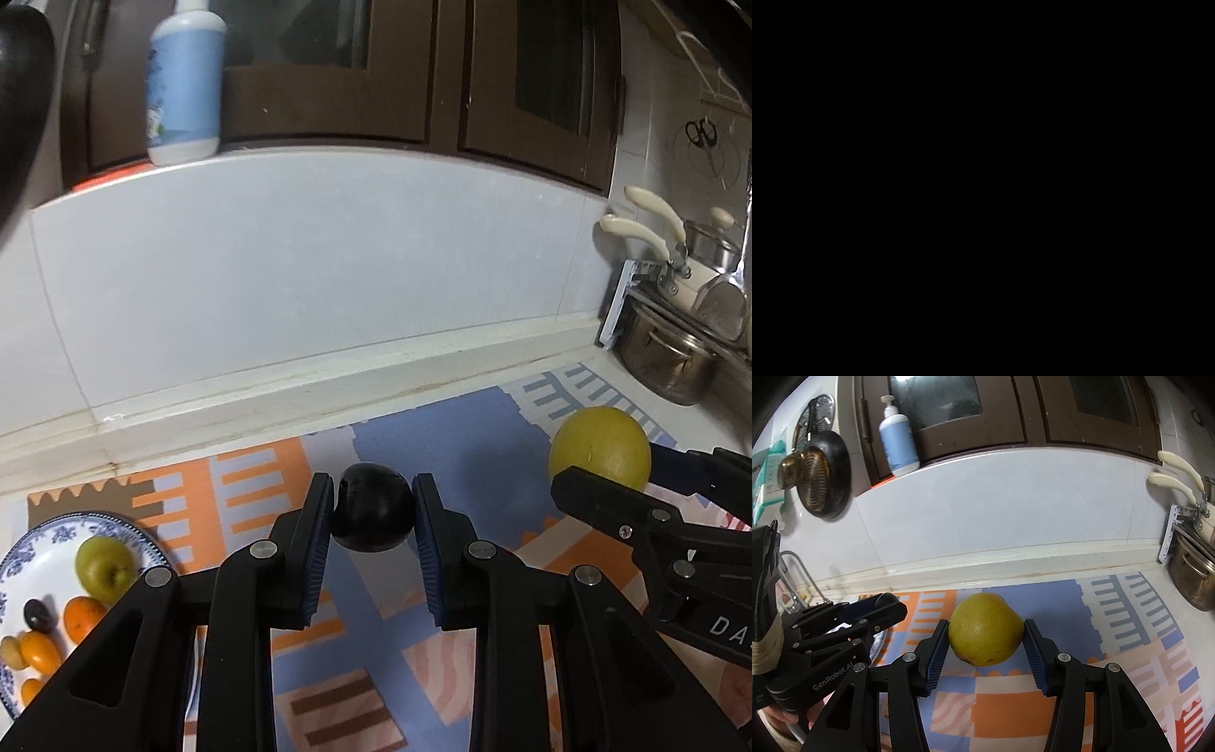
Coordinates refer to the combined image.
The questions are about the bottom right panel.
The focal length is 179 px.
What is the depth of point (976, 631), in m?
0.099
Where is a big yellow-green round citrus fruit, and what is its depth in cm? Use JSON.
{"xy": [986, 630], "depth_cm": 9.9}
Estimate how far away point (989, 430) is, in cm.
26.4
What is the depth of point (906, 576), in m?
0.389
